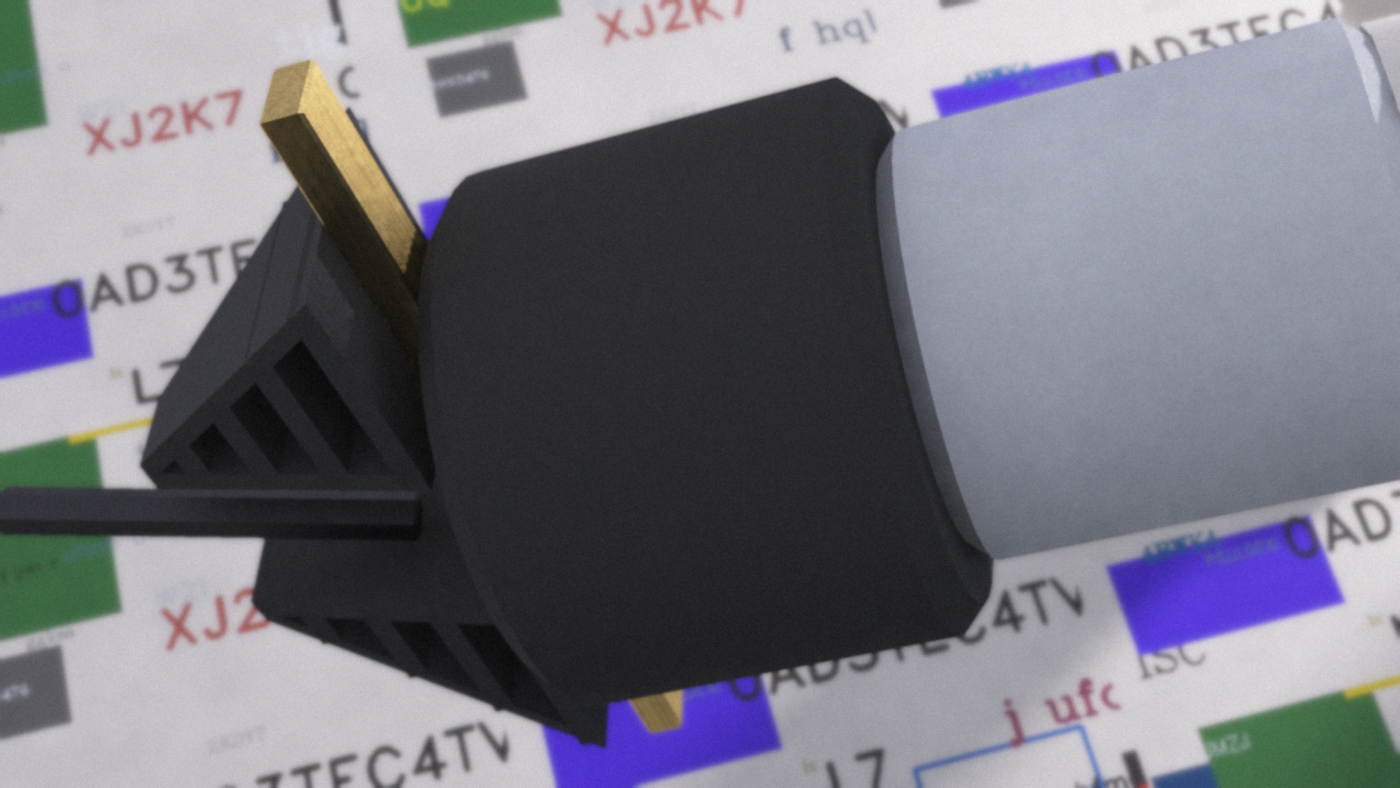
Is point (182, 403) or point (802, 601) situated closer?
point (802, 601)

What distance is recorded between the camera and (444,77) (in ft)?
2.571

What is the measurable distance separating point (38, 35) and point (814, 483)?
0.631 metres

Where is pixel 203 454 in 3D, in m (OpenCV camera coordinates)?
(-0.068, 0.008, 0.279)

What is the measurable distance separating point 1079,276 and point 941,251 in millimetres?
17

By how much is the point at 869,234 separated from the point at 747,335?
0.020 metres

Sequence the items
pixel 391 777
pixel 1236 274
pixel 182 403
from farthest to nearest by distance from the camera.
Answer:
1. pixel 391 777
2. pixel 182 403
3. pixel 1236 274

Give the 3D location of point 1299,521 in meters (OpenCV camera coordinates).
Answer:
(0.210, 0.045, 0.709)

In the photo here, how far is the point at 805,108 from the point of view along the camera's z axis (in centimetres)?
25.6

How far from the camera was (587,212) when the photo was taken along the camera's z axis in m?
0.255

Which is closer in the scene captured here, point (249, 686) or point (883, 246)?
point (883, 246)

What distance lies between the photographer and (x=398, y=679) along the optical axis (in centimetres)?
68.2

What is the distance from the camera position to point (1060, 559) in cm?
70.2

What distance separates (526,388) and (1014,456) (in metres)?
0.060

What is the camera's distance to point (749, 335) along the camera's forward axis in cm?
24.0

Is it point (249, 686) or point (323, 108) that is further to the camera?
point (249, 686)

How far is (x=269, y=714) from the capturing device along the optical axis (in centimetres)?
67.7

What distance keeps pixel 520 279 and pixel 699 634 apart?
50 millimetres

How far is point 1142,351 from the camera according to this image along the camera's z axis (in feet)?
0.781

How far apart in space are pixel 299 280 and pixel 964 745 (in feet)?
1.528

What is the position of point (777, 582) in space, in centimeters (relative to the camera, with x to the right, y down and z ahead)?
(1.0, 2.3, 24.9)

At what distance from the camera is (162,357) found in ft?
2.402

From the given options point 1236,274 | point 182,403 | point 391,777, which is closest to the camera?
point 1236,274
